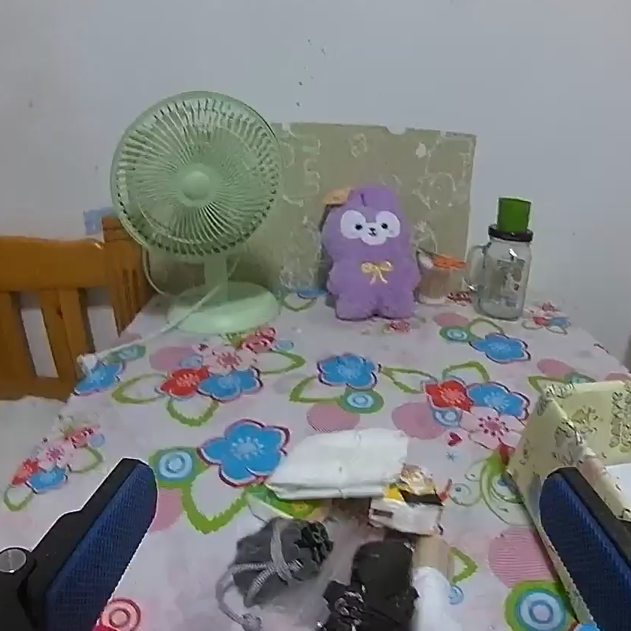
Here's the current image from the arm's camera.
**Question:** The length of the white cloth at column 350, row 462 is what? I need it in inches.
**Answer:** 3.6 in.

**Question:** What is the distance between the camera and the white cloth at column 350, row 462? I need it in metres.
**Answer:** 0.311 m.

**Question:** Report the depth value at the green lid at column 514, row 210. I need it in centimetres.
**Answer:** 65.6 cm.

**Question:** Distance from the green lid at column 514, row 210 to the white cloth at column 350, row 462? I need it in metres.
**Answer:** 0.507 m.

